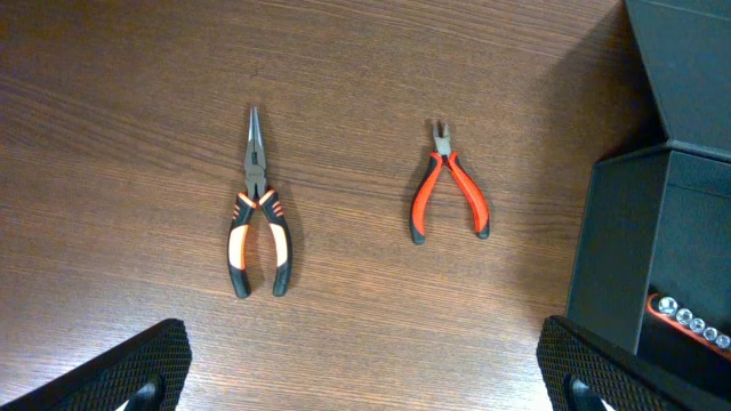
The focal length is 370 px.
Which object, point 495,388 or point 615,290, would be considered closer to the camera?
point 615,290

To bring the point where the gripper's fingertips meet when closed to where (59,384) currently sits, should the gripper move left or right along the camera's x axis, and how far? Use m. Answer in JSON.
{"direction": "left", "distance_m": 0.051}

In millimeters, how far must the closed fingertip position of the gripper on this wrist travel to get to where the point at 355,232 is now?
239

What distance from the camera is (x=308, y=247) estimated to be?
1.087 ft

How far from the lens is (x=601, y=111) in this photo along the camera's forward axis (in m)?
0.348

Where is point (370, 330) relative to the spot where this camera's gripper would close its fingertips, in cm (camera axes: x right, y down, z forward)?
(0.5, 7.7, 23.4)

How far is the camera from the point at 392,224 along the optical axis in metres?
0.335

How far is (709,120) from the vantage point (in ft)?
0.902

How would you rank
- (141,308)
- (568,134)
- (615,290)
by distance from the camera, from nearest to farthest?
(615,290)
(141,308)
(568,134)

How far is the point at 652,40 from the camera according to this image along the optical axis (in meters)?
0.321

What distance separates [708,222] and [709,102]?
4.83 inches

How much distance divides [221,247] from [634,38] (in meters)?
0.410

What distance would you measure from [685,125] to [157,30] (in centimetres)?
44.6

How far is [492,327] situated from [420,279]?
0.078 meters

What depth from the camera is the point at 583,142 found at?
13.59 inches

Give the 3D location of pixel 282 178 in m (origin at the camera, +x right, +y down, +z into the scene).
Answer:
(-0.075, -0.025, 0.334)

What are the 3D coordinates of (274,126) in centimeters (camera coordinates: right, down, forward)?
(-8.3, -7.3, 33.7)

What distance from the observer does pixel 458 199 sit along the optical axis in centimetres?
33.8

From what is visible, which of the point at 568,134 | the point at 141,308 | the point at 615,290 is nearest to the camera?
the point at 615,290

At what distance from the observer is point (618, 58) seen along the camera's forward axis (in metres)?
0.351

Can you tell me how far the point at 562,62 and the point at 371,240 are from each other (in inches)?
9.74

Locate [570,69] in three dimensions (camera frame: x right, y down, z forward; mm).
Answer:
(194, -130, 349)

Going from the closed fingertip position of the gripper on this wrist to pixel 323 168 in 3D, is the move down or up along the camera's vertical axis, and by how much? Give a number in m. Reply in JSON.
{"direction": "up", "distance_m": 0.068}

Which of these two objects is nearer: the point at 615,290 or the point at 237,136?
the point at 615,290

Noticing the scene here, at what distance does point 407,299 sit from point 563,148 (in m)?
0.202

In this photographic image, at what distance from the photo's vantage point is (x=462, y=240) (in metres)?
0.336
